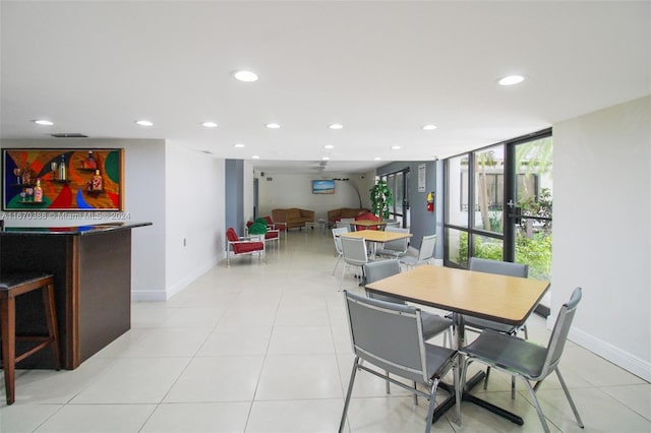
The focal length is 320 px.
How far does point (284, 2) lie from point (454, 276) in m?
2.20

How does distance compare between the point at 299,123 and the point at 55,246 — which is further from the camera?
the point at 299,123

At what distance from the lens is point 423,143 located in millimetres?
4688

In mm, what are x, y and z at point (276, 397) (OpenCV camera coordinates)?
(-344, 1267, 2203)

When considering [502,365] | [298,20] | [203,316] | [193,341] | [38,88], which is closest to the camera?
[298,20]

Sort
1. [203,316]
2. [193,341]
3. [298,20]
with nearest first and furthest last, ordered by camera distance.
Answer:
1. [298,20]
2. [193,341]
3. [203,316]

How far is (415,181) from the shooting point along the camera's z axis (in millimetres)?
7645

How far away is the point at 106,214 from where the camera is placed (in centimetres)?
429

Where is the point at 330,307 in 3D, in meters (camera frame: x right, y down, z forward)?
(0.06, 1.17, 4.05)

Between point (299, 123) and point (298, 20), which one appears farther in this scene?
point (299, 123)

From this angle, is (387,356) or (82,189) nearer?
(387,356)

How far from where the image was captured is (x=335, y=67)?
6.46 feet

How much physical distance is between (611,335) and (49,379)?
464cm

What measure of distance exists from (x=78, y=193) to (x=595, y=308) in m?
6.09

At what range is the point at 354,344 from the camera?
187 cm

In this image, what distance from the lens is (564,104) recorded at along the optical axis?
8.76 ft

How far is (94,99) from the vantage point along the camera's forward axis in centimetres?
259

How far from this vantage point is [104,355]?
2.82m

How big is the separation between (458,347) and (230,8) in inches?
92.6

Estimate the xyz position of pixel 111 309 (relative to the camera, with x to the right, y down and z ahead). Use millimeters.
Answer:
(-2073, 901, 3059)

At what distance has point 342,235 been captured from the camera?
5.10m

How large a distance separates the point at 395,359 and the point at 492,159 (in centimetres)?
433

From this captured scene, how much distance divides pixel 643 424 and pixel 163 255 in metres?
4.87
